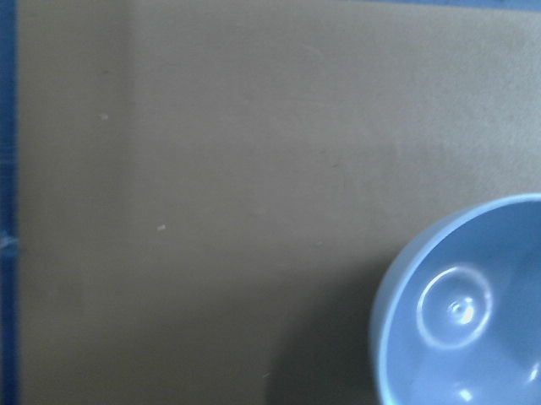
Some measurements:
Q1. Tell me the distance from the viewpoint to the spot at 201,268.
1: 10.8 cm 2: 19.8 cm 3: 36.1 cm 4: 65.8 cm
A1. 2

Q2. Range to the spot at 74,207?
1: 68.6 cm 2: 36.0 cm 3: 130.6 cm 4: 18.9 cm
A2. 4

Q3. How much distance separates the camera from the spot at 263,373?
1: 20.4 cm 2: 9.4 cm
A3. 1

